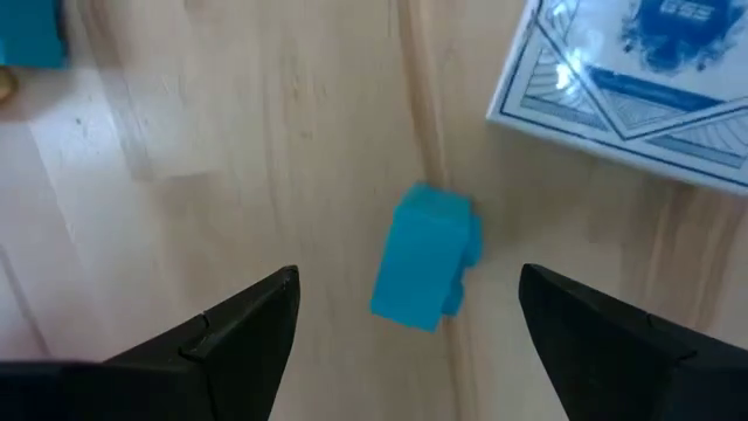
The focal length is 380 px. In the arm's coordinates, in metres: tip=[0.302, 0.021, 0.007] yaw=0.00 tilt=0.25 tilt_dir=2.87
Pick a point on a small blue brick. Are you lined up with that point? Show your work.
Small blue brick: pixel (423, 256)
Spot straight below the gripper: (412, 279)
Offset right in the image ~ 0.004 m
Offset up in the image ~ 0.011 m
Image right, in the arm's axes = (cos(yaw), sin(yaw)) = (cos(0.00), sin(0.00)) = (1.000, 0.000)
Image up, in the arm's axes = (-sin(yaw), cos(yaw)) = (0.000, 1.000)
Move = offset right * image right + offset up * image up = 0.004 * (1.000, 0.000) + 0.011 * (0.000, 1.000) = (0.004, 0.011) m
Goal = tip + move = (0.302, 0.021) + (0.004, 0.011) = (0.306, 0.032) m
Length of the move = sqrt(0.004**2 + 0.011**2) = 0.012 m
Lined up (within 0.02 m)? 0.012 < 0.02, so yes
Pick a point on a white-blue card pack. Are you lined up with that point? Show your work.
White-blue card pack: pixel (632, 81)
Spot straight below the gripper: (412, 279)
Offset right in the image ~ 0.050 m
Offset up in the image ~ 0.054 m
Image right, in the arm's axes = (cos(yaw), sin(yaw)) = (cos(0.00), sin(0.00)) = (1.000, 0.000)
Image up, in the arm's axes = (-sin(yaw), cos(yaw)) = (0.000, 1.000)
Move = offset right * image right + offset up * image up = 0.050 * (1.000, 0.000) + 0.054 * (0.000, 1.000) = (0.050, 0.054) m
Goal = tip + move = (0.302, 0.021) + (0.050, 0.054) = (0.352, 0.075) m
Length of the move = sqrt(0.050**2 + 0.054**2) = 0.074 m
Lined up (within 0.02 m)? 0.074 >= 0.02, so no
